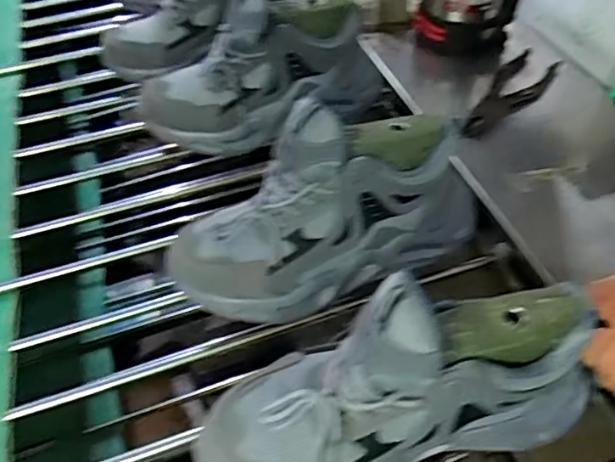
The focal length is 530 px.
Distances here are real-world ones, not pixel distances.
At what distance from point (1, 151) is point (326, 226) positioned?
1.526ft

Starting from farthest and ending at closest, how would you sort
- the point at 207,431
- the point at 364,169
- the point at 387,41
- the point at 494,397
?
the point at 387,41 > the point at 364,169 > the point at 207,431 > the point at 494,397

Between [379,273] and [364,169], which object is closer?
[364,169]

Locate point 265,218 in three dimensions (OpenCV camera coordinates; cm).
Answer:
(-3.7, -1.1, 47.3)

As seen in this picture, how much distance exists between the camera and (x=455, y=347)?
334 mm

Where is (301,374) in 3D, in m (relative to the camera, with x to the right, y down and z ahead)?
(-0.004, 0.106, 0.399)

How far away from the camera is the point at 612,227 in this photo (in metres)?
0.529

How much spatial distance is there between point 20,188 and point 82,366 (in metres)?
0.353

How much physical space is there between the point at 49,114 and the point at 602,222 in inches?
27.44

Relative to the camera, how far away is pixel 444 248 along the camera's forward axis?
0.532 m

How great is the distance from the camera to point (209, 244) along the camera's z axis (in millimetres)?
477

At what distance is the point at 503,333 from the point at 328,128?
0.211 m

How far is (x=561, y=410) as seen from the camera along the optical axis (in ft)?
1.366

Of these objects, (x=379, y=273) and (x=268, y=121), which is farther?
(x=268, y=121)

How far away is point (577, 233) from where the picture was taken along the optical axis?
530mm

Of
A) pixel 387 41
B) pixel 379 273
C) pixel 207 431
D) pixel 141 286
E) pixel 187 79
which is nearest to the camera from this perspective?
pixel 207 431

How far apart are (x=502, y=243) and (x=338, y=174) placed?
21.7 cm

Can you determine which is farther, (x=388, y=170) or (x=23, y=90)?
(x=23, y=90)

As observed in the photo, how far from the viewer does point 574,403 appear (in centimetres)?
41.9

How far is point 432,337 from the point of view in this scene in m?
0.307

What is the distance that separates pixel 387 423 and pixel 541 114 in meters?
0.483

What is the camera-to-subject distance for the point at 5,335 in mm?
519

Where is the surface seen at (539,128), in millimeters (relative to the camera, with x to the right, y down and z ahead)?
(294, -129, 655)
